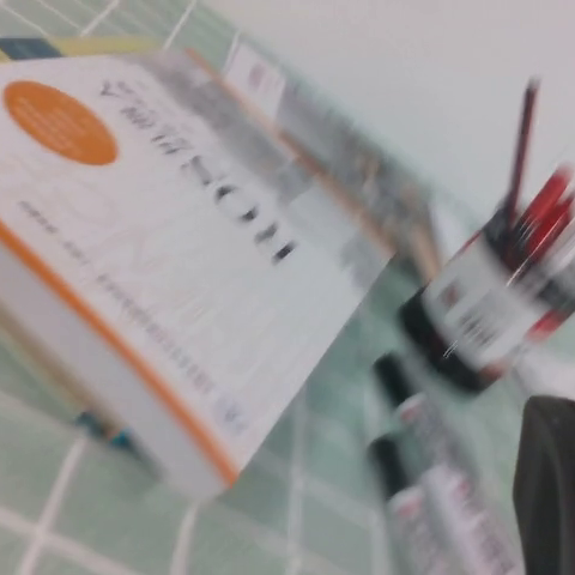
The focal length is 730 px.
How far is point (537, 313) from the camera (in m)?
0.456
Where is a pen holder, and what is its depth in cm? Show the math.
Location: (478, 314)
Edge pixels: (435, 368), (540, 263)
Apparent span = √((540 − 435)² + (368 − 263)²) = 148 px
Physical span ≈ 9.4 cm
Distance = focal length × physical span ÷ apparent span = 730 × 9.4 ÷ 148 = 46.4 cm
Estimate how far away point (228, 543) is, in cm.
26.4
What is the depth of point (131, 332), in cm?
24.8
